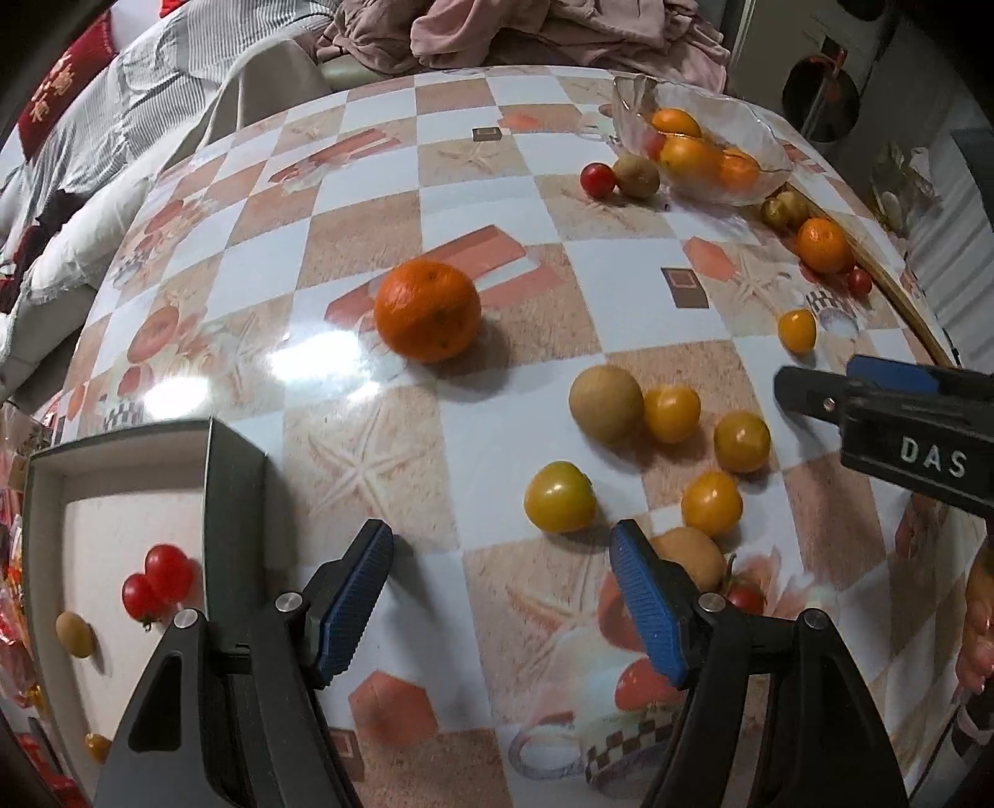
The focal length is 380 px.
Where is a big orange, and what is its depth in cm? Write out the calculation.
Position in the image: (427, 309)
Edge pixels: (410, 360), (447, 263)
Apparent size = √((447 − 410)² + (360 − 263)²) = 104 px
Real size ≈ 3.6 cm
Depth = focal length × real size ÷ apparent size = 380 × 3.6 ÷ 104 = 13.2 cm
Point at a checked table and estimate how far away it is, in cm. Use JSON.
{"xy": [348, 261], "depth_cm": 16.5}
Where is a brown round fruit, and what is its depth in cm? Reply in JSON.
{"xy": [606, 403], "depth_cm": 11.5}
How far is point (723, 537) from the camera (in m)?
0.119
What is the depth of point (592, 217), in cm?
17.4
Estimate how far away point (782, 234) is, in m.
0.179
